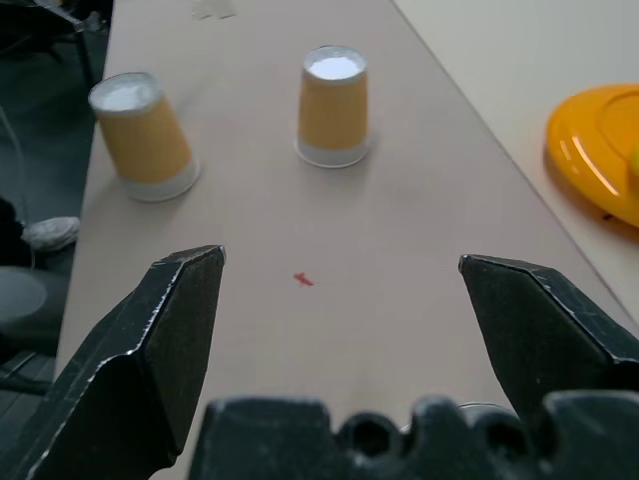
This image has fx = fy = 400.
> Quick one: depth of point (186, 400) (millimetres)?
approx. 71 millimetres
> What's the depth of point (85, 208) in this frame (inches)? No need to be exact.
approx. 13 inches
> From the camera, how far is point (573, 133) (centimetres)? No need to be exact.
approx. 34 centimetres
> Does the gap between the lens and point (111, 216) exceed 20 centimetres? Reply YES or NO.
YES
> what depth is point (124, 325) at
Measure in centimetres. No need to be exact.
approx. 6 centimetres
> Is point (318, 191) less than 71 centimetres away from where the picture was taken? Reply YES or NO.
YES
